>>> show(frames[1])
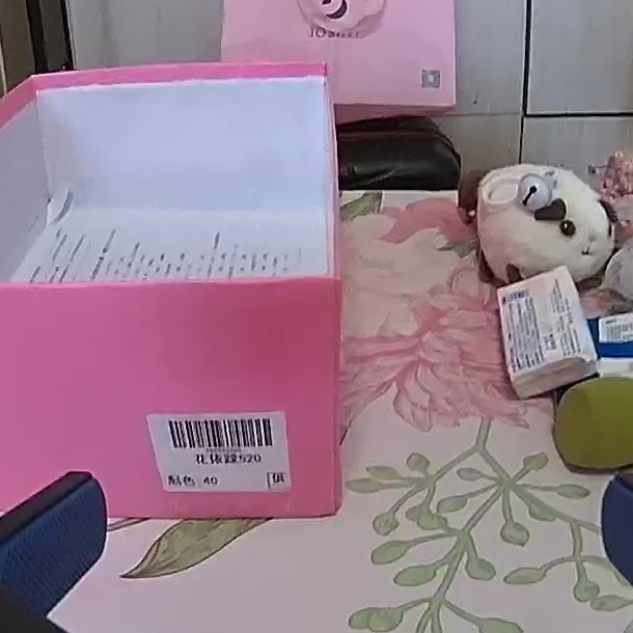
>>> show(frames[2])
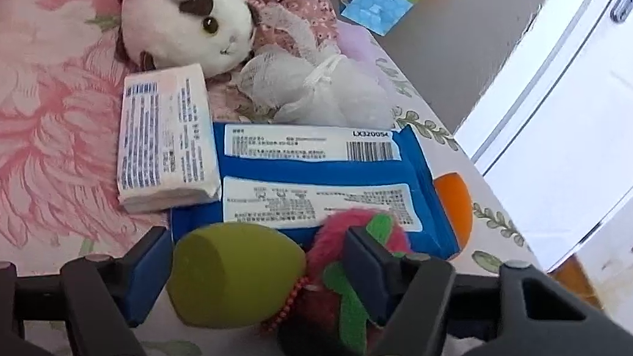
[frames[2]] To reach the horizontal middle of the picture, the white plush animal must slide right.
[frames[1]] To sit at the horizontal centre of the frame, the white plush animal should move left.
